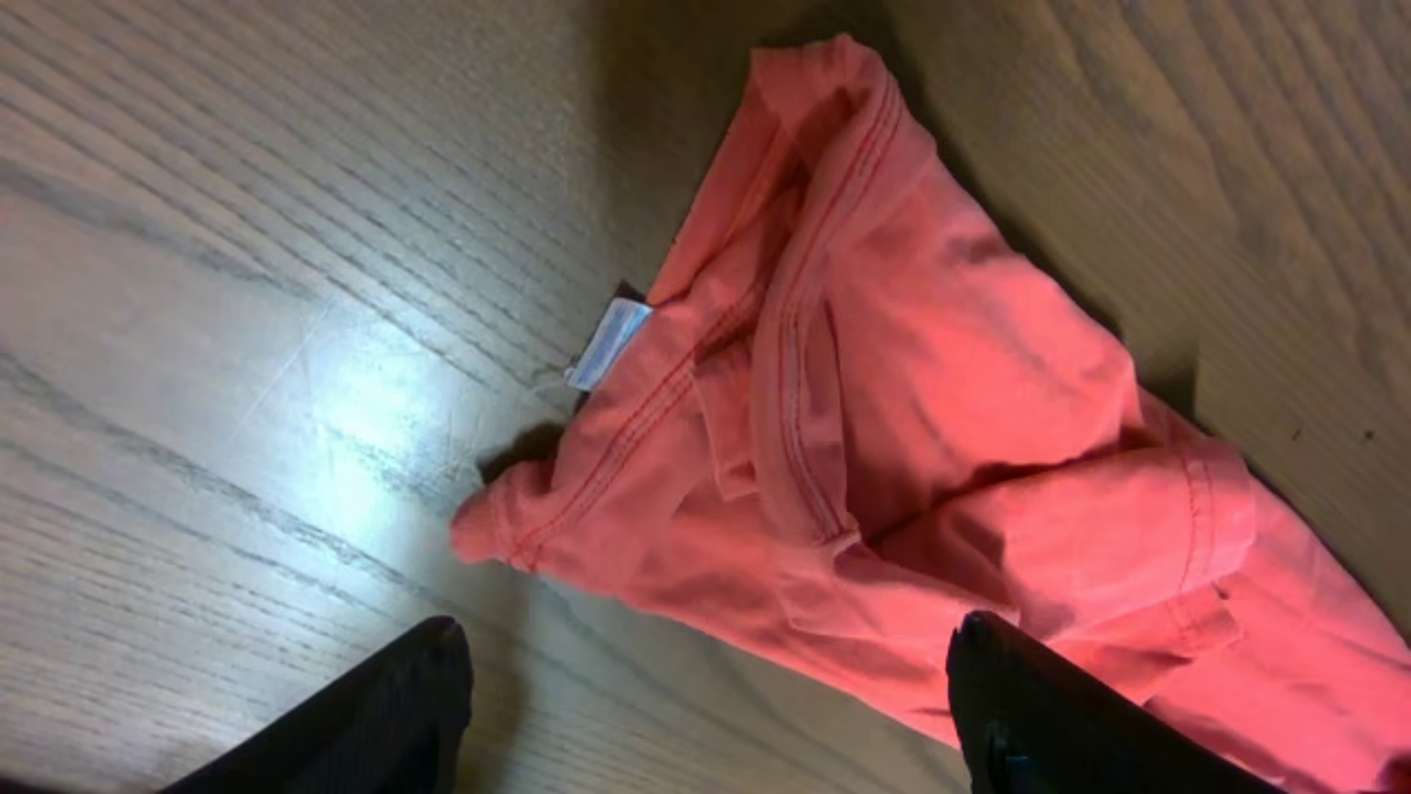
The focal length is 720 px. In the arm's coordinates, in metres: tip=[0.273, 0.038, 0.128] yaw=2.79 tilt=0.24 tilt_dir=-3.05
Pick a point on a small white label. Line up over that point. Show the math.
Small white label: at (629, 312)
Spot straight below the gripper: (613, 360)
Gap right in the image ≈ 0.006 m
Gap up in the image ≈ 0.014 m
Image right, in the arm's axes = (cos(yaw), sin(yaw)) = (cos(2.79), sin(2.79)) = (-0.939, 0.344)
Image up, in the arm's axes = (-sin(yaw), cos(yaw)) = (-0.344, -0.939)
Move = gap right · image right + gap up · image up = 0.006 · (-0.939, 0.344) + 0.014 · (-0.344, -0.939) = (-0.010, -0.011) m
Goal = tip + move = (0.273, 0.038) + (-0.010, -0.011) = (0.263, 0.027) m
Distance to move = √((-0.010)² + (-0.011)²) = 0.015 m
Already lined up (within 0.02 m)? 0.015 < 0.02, so yes
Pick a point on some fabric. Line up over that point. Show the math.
Fabric: at (874, 453)
Spot straight below the gripper: (613, 360)
Gap right in the image ≈ 0.086 m
Gap up in the image ≈ -0.037 m
Image right, in the arm's axes = (cos(yaw), sin(yaw)) = (cos(2.79), sin(2.79)) = (-0.939, 0.344)
Image up, in the arm's axes = (-sin(yaw), cos(yaw)) = (-0.344, -0.939)
Move = gap right · image right + gap up · image up = 0.086 · (-0.939, 0.344) + (-0.037) · (-0.344, -0.939) = (-0.068, 0.064) m
Goal = tip + move = (0.273, 0.038) + (-0.068, 0.064) = (0.205, 0.102) m
Distance to move = √((-0.068)² + 0.064²) = 0.093 m
Already lined up (within 0.02 m)? 0.093 ≥ 0.02, so no
